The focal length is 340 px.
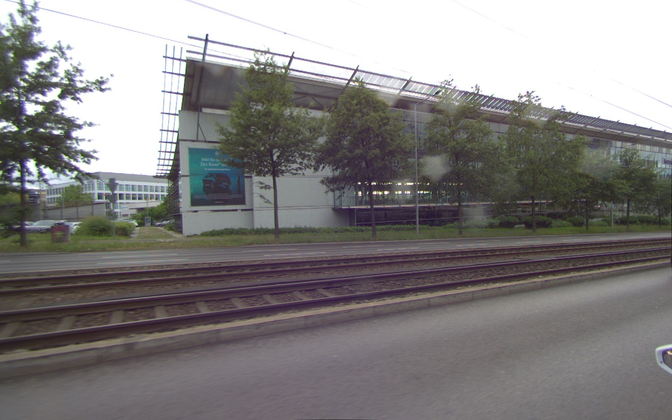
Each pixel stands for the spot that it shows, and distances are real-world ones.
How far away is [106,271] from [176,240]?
44.9 feet

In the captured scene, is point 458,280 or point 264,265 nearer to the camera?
point 458,280

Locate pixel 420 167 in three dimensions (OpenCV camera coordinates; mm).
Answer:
(7807, -4098, 32652)

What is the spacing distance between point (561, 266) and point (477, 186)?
25613mm

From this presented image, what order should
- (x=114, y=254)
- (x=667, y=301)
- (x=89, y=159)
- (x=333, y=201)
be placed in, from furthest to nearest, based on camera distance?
(x=333, y=201) → (x=89, y=159) → (x=114, y=254) → (x=667, y=301)

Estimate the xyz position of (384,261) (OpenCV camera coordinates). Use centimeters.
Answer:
(147, 151, 1096)

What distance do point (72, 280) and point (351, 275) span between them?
256 inches

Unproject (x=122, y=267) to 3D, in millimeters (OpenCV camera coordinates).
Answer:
(-6059, 1471, 9658)

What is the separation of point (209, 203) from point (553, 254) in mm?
32744

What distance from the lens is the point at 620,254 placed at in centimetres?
1404

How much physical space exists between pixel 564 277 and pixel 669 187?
65.9 m

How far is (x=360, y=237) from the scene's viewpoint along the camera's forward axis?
84.4 ft

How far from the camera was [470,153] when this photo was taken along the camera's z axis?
28.7 metres

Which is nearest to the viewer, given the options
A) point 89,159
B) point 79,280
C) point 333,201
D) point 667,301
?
point 667,301

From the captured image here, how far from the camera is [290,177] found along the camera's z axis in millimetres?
40515

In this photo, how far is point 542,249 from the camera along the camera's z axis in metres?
15.5

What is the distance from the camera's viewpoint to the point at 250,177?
39.5m

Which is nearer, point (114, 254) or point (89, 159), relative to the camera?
point (114, 254)

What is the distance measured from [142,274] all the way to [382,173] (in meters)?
20.2

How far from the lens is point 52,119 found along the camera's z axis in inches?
653

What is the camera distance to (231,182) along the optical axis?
126 feet

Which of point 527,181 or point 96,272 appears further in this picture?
point 527,181

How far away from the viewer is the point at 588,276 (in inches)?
325
